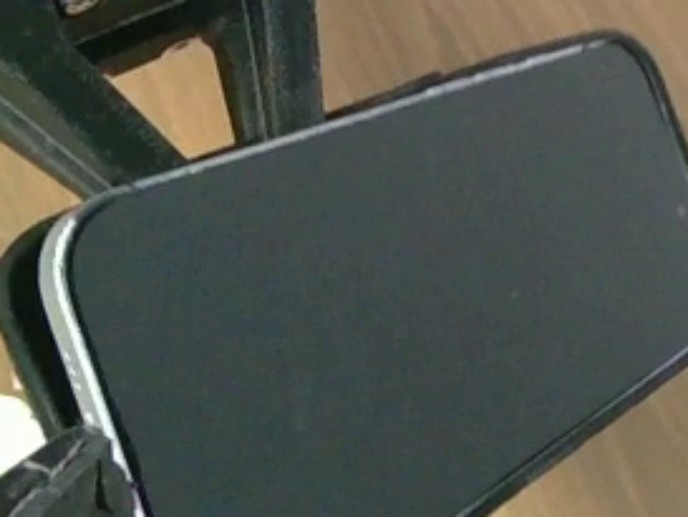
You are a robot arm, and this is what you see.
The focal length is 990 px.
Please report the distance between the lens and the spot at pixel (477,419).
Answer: It's about 17.5 cm away.
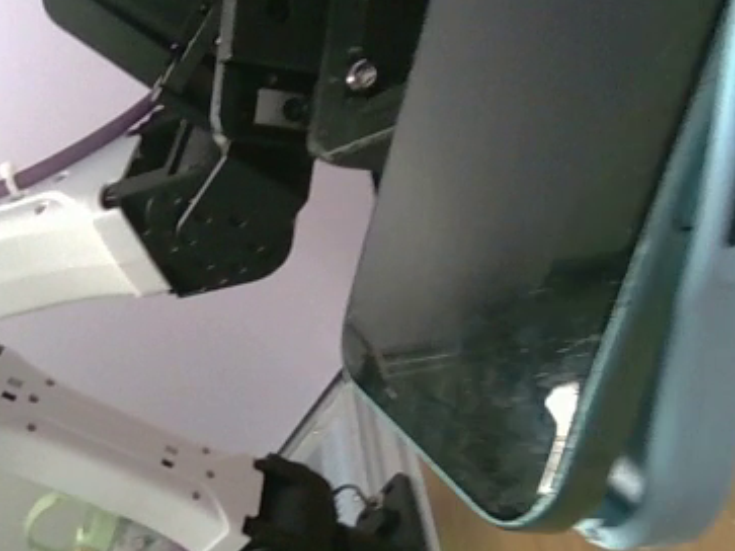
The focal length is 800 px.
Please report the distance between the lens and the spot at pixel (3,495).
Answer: It's about 92.9 cm away.
